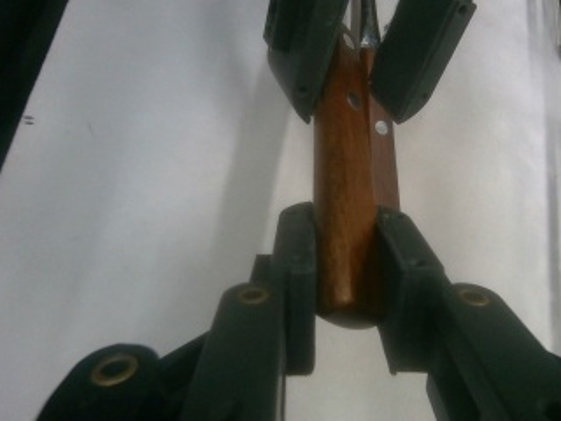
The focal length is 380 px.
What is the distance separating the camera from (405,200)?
158 mm

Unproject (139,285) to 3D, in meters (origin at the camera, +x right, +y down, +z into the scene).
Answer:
(-0.043, 0.023, 0.121)

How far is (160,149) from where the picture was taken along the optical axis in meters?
0.132

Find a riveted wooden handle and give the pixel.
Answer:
(344,185)

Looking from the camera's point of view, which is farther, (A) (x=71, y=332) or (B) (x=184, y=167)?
(B) (x=184, y=167)

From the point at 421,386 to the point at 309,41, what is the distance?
5.13 inches

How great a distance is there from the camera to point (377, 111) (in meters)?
0.119

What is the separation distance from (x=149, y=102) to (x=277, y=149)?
0.047 metres

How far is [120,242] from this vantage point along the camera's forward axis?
4.80 inches

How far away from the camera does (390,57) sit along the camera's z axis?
12.5 cm

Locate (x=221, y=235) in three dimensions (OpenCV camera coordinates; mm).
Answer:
(-20, 9, 132)

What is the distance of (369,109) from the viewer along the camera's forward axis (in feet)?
0.382

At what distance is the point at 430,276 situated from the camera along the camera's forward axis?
0.226ft

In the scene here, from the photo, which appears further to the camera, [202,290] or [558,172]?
[558,172]

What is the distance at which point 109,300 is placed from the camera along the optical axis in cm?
11.8

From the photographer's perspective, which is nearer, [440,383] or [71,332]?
[440,383]

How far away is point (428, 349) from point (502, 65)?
187 millimetres

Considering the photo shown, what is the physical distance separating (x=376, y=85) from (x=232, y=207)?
6.3 cm
